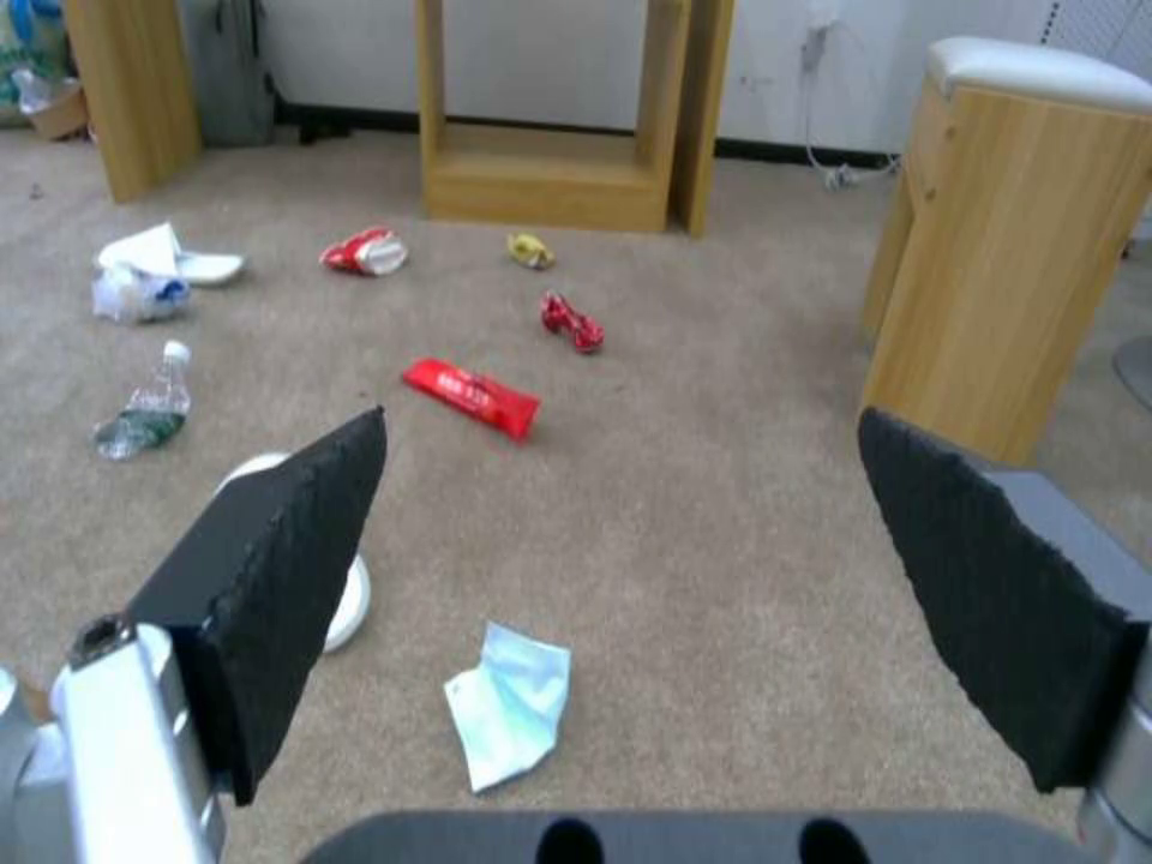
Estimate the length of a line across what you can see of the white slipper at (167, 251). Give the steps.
Actual size: about 24.8 cm
Opposite edges: (113, 241), (242, 266)
Apparent size = sqrt((242 - 113)^2 + (266 - 241)^2) = 131 px
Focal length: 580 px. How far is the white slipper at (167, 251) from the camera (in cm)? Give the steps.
Distance from the camera = focal length * actual size / apparent size = 580 * 24.8 / 131 = 109.8 cm
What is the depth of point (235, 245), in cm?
119.9
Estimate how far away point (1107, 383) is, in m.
1.112
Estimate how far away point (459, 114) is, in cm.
187.2
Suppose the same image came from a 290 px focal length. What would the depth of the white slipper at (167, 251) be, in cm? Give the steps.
Distance from the camera = focal length * actual size / apparent size = 290 * 24.8 / 131 = 54.9 cm
